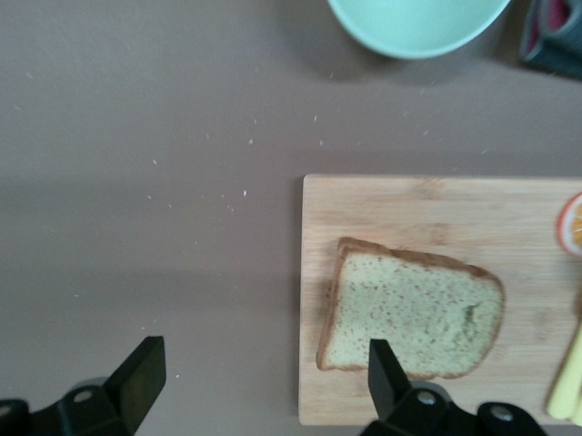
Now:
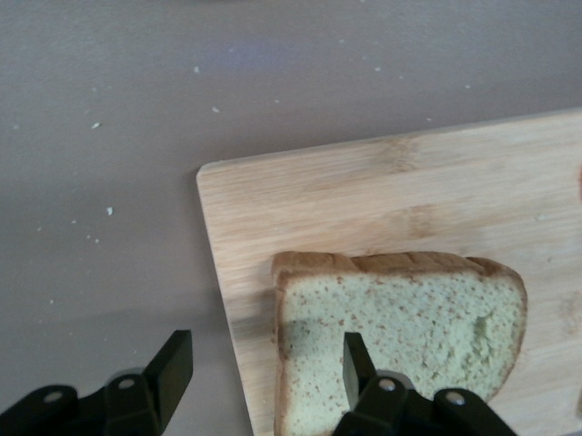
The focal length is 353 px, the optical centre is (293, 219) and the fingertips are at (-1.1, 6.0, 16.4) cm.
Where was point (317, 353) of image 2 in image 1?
[357, 305]
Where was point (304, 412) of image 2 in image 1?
[340, 346]
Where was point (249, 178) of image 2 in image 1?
[335, 187]
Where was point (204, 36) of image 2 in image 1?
[323, 101]
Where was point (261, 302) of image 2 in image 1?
[326, 267]
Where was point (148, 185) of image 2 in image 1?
[271, 181]
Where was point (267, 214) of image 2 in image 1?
[341, 211]
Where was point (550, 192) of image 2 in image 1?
[533, 230]
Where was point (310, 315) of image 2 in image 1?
[357, 279]
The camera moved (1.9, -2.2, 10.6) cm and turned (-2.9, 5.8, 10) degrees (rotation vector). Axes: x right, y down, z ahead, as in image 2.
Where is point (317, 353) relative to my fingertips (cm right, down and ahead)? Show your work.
Same point in image 1: (357, 305)
Lens distortion: small
Without the rotation = (357, 305) rotated by (2.9, -5.8, -10) degrees = (332, 276)
Shift in y = 276 - 353 = -77 px
Pixels from centre = 276 - 219 = 57 px
Depth = (focal length · move down - pixels from centre · move ahead) / shift = (353 · (-2.2) - 57 · 10.6) / (-77) = (-776.6 - 604.2) / (-77) = -1380.8 / (-77) = 17.9 cm
Right of the camera = (x - centre x) · depth / focal length = (317 - 293) · 17.9 / 353 = 1.2 cm
Down from the camera = (y - centre y) · depth / focal length = (353 - 219) · 17.9 / 353 = 6.8 cm
Offset = (right, down, depth) - fingertips = (1.2, 6.8, 17.9) - (-1.1, 6.0, 16.4) = (2.3, 0.8, 1.5) cm
Between the fingers? maybe
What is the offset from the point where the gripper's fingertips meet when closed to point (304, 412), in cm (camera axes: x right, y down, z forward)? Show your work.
Same point in image 1: (340, 346)
Lens distortion: small
Without the rotation = (340, 346) rotated by (2.9, -5.8, -10) degrees = (323, 318)
Shift in y = 318 - 412 = -94 px
Pixels from centre = 318 - 219 = 99 px
Depth = (focal length · move down - pixels from centre · move ahead) / shift = (353 · (-2.2) - 99 · 10.6) / (-94) = (-776.6 - 1049.4) / (-94) = -1826 / (-94) = 19.4 cm
Right of the camera = (x - centre x) · depth / focal length = (304 - 293) · 19.4 / 353 = 0.6 cm
Down from the camera = (y - centre y) · depth / focal length = (412 - 219) · 19.4 / 353 = 10.6 cm
Offset = (right, down, depth) - fingertips = (0.6, 10.6, 19.4) - (-1.1, 6.0, 16.4) = (1.7, 4.6, 3.0) cm
Between the fingers? no
